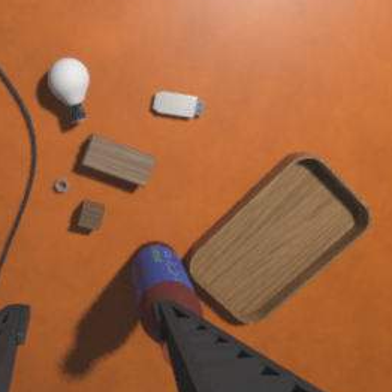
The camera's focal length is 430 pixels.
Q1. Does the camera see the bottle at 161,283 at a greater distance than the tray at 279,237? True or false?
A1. false

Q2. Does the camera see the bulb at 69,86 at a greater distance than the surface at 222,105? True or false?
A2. false

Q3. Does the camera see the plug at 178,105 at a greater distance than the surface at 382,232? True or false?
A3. false

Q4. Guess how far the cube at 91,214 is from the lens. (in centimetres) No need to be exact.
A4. around 42cm

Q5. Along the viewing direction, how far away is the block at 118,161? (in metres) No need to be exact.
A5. around 0.41m

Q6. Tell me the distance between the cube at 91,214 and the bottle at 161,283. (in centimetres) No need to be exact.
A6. around 10cm

